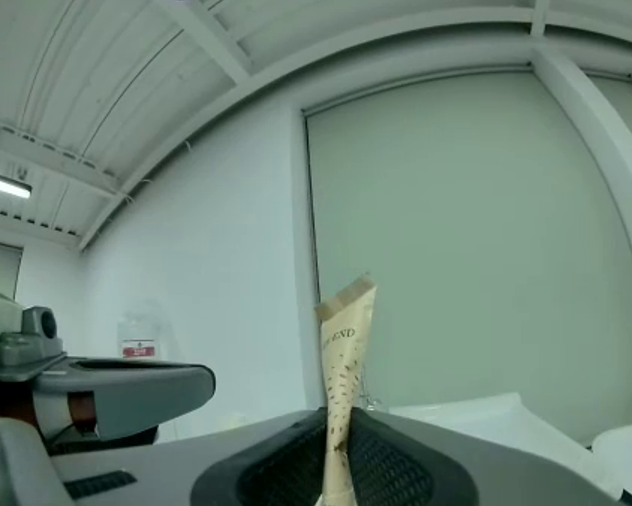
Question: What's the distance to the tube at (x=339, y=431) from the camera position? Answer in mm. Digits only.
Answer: 78

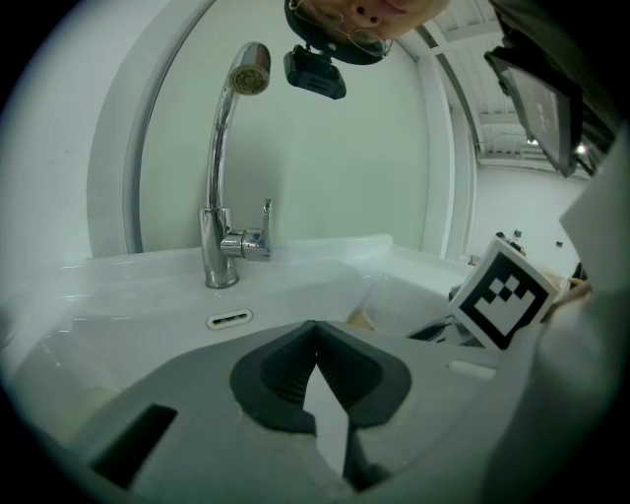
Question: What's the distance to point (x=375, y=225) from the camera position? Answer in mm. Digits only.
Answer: 643

